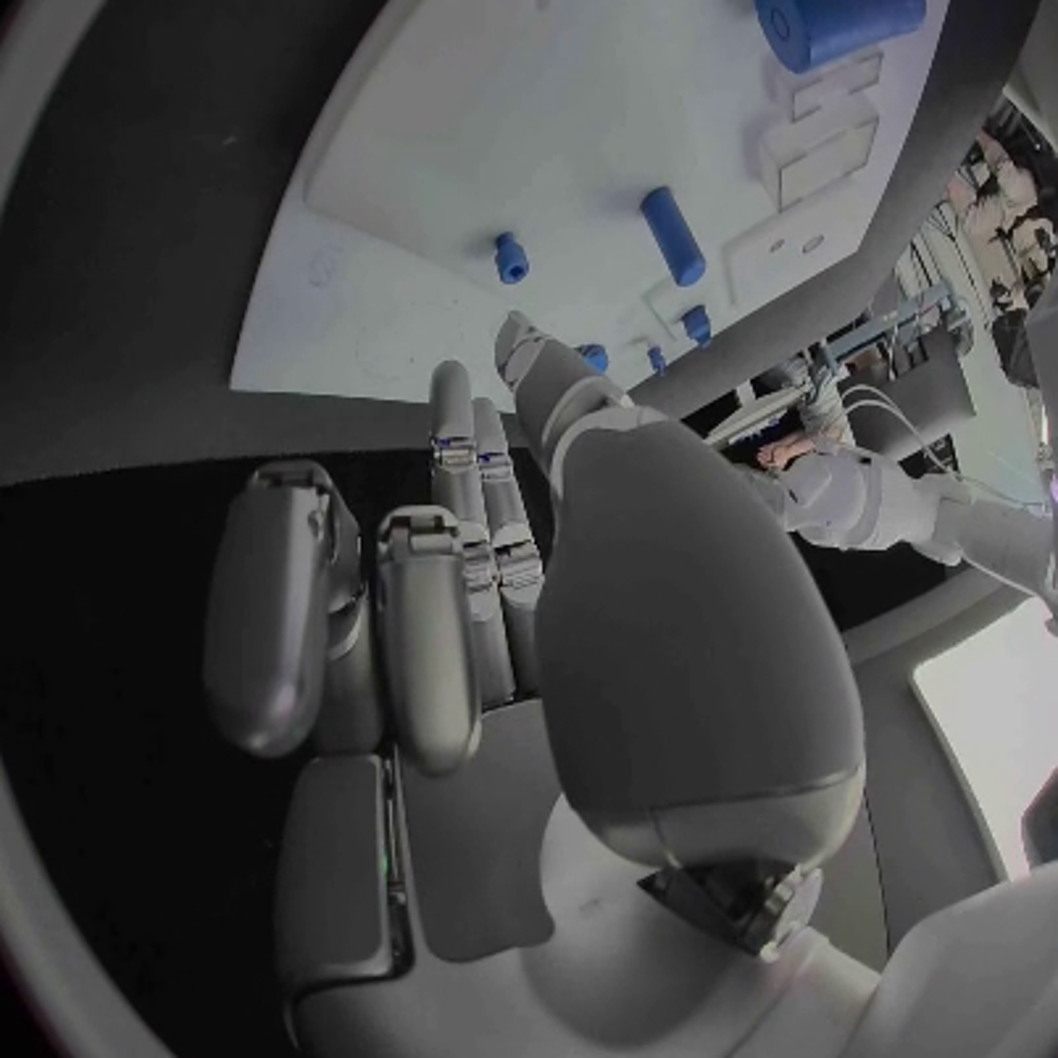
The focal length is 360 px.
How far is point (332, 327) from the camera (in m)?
0.149
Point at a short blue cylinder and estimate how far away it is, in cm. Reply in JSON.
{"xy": [675, 238], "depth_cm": 13.9}
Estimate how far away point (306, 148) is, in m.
0.077
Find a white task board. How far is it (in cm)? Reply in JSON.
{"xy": [385, 267], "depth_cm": 13.5}
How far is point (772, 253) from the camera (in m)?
0.237
